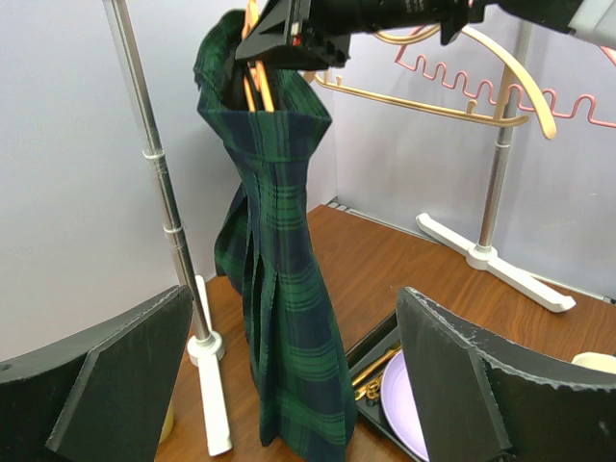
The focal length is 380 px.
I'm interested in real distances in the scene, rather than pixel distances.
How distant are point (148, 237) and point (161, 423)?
24.38 inches

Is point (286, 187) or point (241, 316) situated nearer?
point (286, 187)

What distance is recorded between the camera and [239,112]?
0.314m

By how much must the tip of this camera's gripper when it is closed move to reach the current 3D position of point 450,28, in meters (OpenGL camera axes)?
(0.115, 0.186, -0.143)

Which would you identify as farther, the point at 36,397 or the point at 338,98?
the point at 338,98

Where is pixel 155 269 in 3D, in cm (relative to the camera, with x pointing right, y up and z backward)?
(-30.2, -6.6, -71.0)

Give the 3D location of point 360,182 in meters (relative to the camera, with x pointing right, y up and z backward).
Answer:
(0.124, 0.139, -1.009)

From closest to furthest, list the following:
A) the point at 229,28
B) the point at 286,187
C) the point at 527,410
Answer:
1. the point at 527,410
2. the point at 286,187
3. the point at 229,28

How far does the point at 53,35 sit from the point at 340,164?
2.251 ft

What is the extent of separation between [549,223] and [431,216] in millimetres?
250

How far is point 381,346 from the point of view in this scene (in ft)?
2.032

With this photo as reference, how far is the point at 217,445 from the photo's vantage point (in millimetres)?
485

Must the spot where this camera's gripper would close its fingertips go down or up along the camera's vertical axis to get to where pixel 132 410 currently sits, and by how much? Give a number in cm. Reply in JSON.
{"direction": "down", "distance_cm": 2.3}

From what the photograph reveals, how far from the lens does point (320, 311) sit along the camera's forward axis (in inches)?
14.45

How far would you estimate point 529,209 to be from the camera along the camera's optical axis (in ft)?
2.423

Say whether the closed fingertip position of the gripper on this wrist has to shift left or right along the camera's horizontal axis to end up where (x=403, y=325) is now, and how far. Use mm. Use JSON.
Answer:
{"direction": "right", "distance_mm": 41}

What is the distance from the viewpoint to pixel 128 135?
1.976 feet

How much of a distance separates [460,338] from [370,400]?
1.634 ft

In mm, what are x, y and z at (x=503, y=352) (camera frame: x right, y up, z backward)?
(42, -26, -83)

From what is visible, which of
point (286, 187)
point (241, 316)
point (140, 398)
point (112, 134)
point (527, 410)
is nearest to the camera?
point (527, 410)

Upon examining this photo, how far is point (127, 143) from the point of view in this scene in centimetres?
60.5

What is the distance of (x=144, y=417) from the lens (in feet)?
0.352

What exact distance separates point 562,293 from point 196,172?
2.400 ft

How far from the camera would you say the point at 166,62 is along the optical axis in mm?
610

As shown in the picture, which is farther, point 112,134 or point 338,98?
point 338,98

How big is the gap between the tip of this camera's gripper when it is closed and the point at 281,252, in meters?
0.194

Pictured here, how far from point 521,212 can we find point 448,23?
0.573 m
